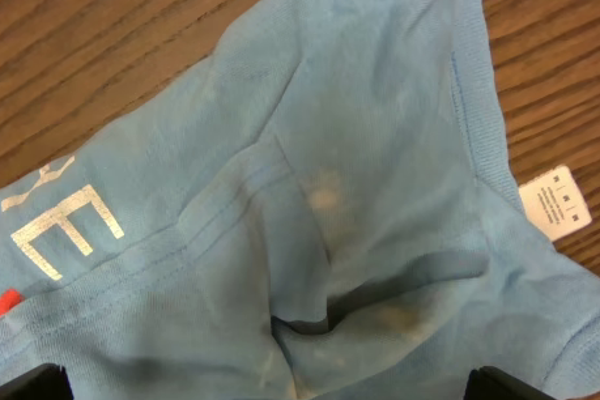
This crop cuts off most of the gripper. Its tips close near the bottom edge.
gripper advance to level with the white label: 9.0 centimeters
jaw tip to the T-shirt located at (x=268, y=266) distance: 6.5 centimeters
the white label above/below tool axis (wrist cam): up: 1.5 centimeters
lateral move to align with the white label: right: 11.4 centimeters
